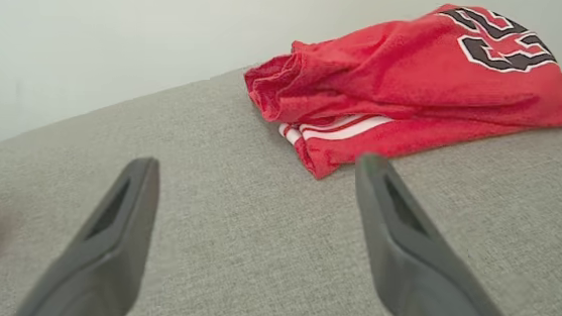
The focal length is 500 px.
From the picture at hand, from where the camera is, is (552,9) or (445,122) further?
(552,9)

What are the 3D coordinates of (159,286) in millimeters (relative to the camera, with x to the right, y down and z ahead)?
(-62, 64, 248)

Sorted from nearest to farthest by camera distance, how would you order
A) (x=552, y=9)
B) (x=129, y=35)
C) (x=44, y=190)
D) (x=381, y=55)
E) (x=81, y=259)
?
(x=81, y=259), (x=381, y=55), (x=44, y=190), (x=129, y=35), (x=552, y=9)

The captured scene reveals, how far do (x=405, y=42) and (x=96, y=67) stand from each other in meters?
0.45

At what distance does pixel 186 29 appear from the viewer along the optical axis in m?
0.63

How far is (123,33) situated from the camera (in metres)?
0.62

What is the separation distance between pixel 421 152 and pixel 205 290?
0.506 feet

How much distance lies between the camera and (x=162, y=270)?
257 mm

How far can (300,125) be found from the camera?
318mm

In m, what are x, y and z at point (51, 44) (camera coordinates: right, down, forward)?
(-0.283, -0.140, 0.603)

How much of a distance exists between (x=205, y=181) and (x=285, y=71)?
0.09 metres

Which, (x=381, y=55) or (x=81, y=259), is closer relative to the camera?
(x=81, y=259)

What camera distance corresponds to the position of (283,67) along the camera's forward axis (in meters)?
0.32

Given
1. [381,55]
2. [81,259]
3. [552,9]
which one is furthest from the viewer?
[552,9]

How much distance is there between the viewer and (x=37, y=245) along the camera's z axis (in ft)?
0.95

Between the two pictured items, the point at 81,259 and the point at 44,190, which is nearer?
the point at 81,259

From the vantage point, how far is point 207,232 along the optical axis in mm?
275

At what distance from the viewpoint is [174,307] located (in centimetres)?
23.7

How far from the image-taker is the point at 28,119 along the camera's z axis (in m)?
0.64

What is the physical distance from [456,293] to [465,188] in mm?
212

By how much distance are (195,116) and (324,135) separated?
139mm

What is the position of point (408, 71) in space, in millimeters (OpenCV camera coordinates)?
(79, -55, 312)

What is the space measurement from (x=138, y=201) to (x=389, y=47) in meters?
0.25
